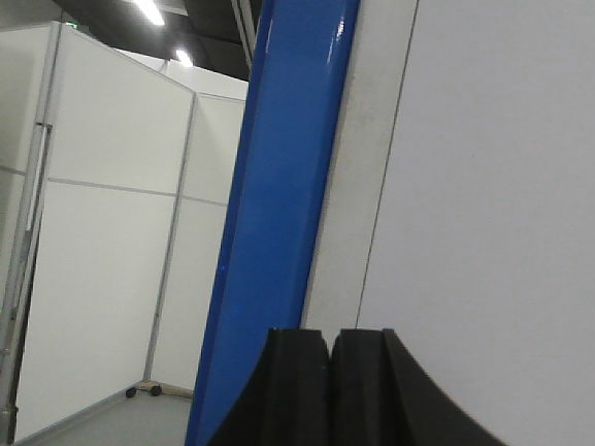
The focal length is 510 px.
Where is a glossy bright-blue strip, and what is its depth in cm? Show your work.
Location: (305, 35)
Opposite edges: (234, 223), (314, 237)
Size in the image = √((314 − 234)² + (237 − 223)²) = 81 px
Real size ≈ 5.2 cm
Distance from the camera = focal length × real size ÷ size in the image = 510 × 5.2 ÷ 81 = 32.7 cm
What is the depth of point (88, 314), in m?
2.265
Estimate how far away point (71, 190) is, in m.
2.062
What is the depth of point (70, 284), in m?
2.137
